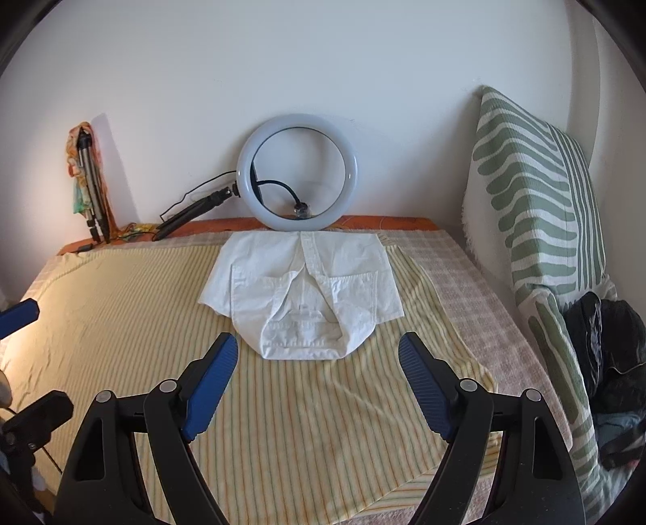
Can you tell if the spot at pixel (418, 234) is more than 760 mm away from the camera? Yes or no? no
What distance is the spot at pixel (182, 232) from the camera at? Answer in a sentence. In camera coordinates, the spot at pixel (182, 232) has a depth of 51.4 cm.
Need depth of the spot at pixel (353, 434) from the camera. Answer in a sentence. Seen from the camera, the spot at pixel (353, 434) lies at a depth of 20.6 cm.
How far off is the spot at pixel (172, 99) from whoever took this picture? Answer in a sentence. From the lens, the spot at pixel (172, 99) is about 38.6 cm away.
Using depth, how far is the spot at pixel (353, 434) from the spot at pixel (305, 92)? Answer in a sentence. The estimated distance from the spot at pixel (305, 92) to the spot at pixel (353, 434) is 58.8 cm.
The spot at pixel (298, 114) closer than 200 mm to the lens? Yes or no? no
